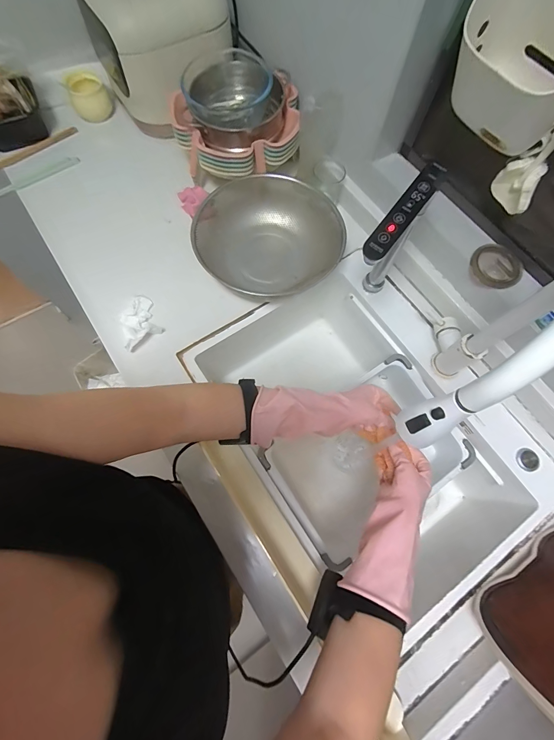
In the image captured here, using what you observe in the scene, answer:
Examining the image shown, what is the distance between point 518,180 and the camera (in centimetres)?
46.3

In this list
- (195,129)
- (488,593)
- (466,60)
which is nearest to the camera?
(466,60)

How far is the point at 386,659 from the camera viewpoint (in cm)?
31.5

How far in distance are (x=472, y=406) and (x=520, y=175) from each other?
36.7 centimetres

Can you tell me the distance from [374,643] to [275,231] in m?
0.685

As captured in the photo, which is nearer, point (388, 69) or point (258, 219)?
point (388, 69)

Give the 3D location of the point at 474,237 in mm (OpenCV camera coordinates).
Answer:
(349, -234, 583)

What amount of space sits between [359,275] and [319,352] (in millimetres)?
240

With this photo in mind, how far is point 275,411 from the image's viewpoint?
15.97 inches

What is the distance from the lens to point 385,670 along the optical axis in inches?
12.17

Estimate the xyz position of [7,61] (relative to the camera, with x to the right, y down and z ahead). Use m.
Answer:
(-0.532, -0.607, 0.647)

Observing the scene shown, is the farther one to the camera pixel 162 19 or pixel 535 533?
pixel 162 19

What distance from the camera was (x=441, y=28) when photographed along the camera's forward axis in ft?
1.509

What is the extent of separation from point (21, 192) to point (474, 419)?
1053mm

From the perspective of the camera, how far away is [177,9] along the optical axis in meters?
0.604

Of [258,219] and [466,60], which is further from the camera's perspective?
[258,219]

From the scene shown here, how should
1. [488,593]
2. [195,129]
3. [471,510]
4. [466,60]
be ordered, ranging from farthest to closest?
[471,510] > [195,129] > [488,593] > [466,60]

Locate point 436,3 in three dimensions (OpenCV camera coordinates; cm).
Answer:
(20.7, -47.5, 42.7)

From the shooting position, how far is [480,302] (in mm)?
607

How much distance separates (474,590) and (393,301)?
0.519 metres

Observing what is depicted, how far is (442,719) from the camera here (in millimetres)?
420

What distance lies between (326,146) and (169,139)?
14.82 inches

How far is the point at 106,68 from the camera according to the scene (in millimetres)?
753
